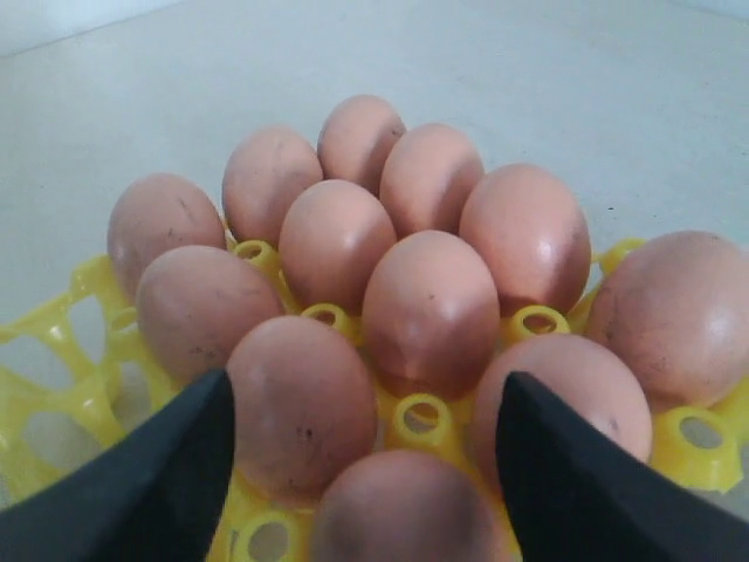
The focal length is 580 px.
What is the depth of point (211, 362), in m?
0.170
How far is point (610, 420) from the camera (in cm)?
12.6
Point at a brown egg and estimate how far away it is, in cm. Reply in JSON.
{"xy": [162, 213], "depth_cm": 20.6}
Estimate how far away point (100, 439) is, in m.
0.197
